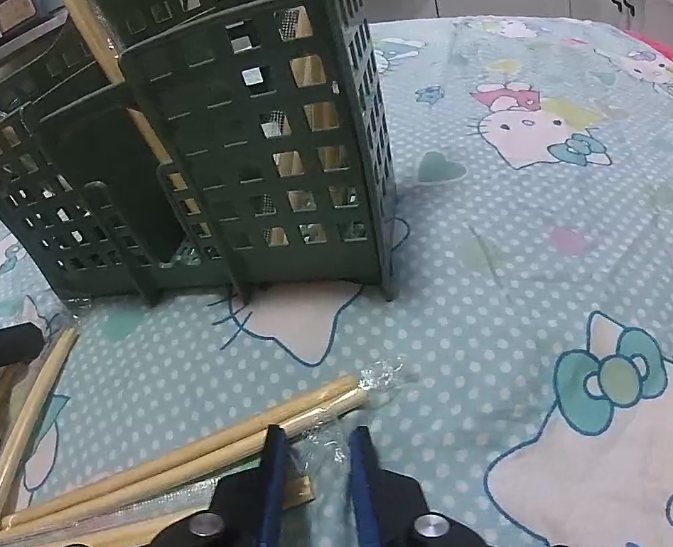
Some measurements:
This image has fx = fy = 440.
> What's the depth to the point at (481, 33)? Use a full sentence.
The point at (481, 33) sits 36.9 centimeters from the camera.
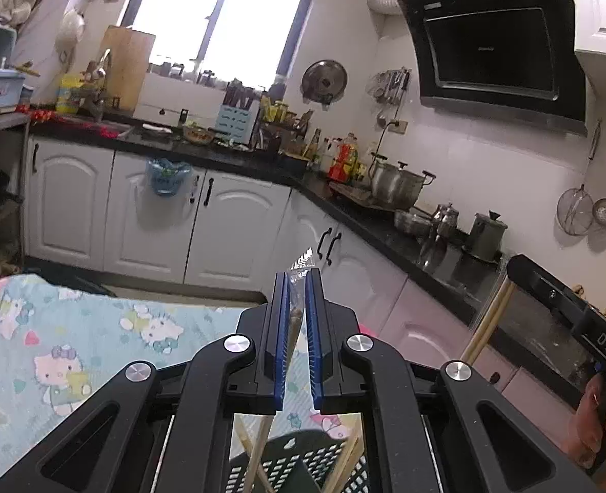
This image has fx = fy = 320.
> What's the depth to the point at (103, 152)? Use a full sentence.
The point at (103, 152) sits 105.5 centimeters from the camera.
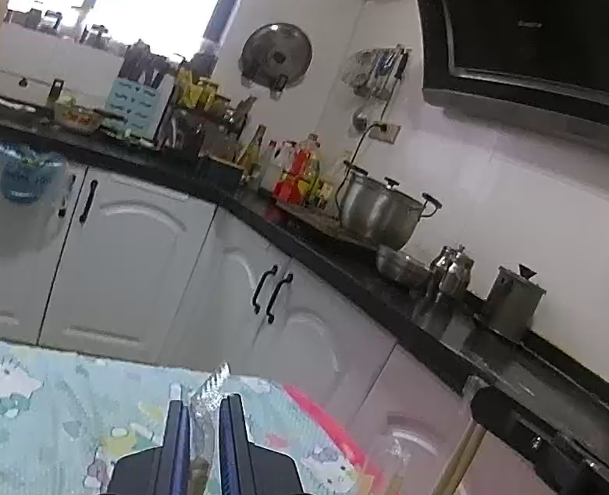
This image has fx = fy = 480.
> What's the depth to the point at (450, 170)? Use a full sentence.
The point at (450, 170) sits 149.7 centimeters from the camera.
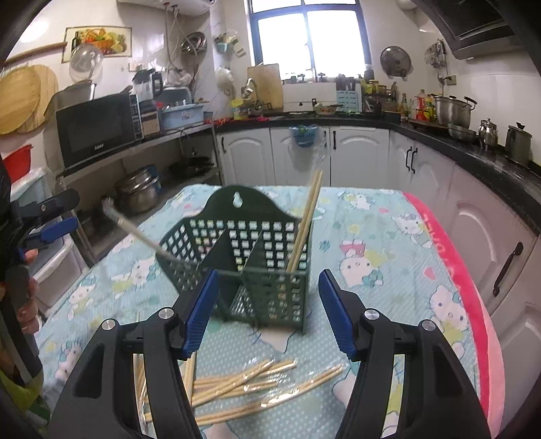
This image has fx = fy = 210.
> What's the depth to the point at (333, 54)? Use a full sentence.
The point at (333, 54) sits 138.0 centimeters from the camera.
